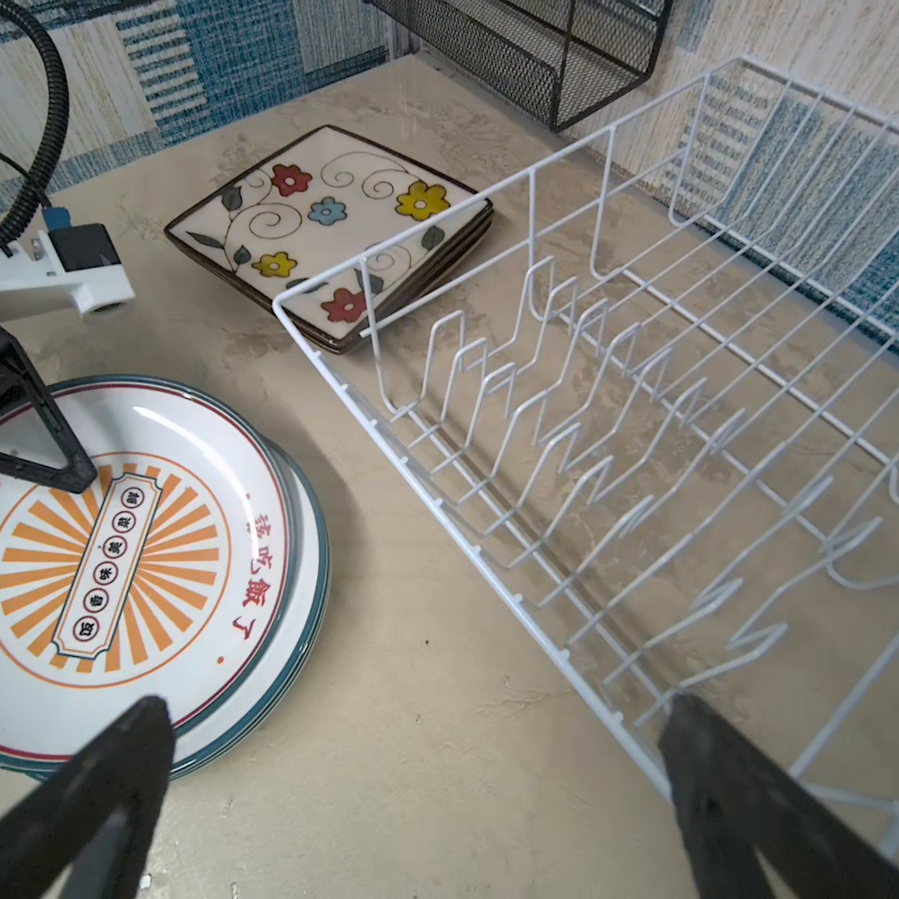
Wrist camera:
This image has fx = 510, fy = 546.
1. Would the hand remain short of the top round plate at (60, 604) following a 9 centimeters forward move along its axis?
yes
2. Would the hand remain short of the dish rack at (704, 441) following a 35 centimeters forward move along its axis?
no
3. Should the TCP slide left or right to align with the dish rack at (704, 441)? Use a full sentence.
Relative to the gripper, the dish rack at (704, 441) is on the right.
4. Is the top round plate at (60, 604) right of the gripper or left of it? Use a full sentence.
In this image, the top round plate at (60, 604) sits on the gripper's left.
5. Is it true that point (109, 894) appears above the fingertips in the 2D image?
No.
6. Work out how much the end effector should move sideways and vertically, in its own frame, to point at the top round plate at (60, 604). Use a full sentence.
The alignment correction needed for the top round plate at (60, 604) in the tool frame is 22.1 centimeters left and 13.1 centimeters down.
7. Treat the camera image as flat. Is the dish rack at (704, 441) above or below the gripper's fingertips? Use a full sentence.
The dish rack at (704, 441) appears above the gripper's fingertips in the camera image.
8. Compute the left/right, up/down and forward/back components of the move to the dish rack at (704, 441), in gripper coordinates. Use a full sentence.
Measured from the fingertips in the gripper's own frame, the dish rack at (704, 441) lies 20.9 centimeters right, 7.7 centimeters down and 27.6 centimeters forward.
